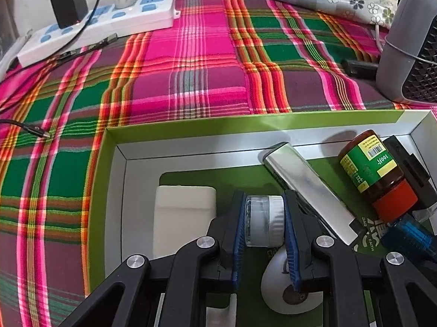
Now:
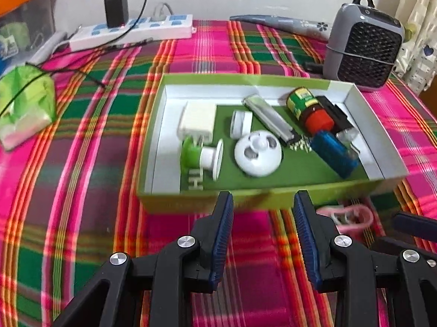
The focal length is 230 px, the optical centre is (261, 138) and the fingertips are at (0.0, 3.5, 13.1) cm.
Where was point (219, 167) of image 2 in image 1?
out of view
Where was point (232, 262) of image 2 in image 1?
out of view
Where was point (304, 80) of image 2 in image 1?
[363, 111]
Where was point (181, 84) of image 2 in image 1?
[146, 140]
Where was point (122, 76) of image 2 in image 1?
[68, 111]
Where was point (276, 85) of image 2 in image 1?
[320, 126]
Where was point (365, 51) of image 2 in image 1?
out of view
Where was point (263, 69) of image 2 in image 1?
[287, 81]
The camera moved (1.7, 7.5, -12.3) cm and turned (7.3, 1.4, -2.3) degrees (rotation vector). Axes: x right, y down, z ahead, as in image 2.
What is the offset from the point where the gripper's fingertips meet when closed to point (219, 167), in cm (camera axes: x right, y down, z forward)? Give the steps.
In image 1: out of view, so can't triangulate
Estimated depth: about 19.0 cm
Right of the camera = (x - centre x) * depth / focal length = (219 - 261) * 19.0 / 230 = -3.5 cm
Down from the camera = (y - centre y) * depth / focal length = (167 - 138) * 19.0 / 230 = 2.4 cm
From the fingertips = (right, down, depth) - fingertips = (-3.5, 2.4, 19.0) - (0.0, 3.5, 13.1) = (-3.5, -1.1, 5.9) cm
Would the fingertips close on that exact spot? no
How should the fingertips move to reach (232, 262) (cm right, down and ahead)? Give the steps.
In image 1: out of view, so can't triangulate
Estimated depth: about 15.1 cm
Right of the camera: about -2.1 cm
Down from the camera: about 9.1 cm
From the fingertips = (right, down, depth) - fingertips = (-2.1, 9.1, 15.1) - (0.0, 3.5, 13.1) = (-2.1, 5.6, 2.0) cm
Would the fingertips close on that exact spot? no
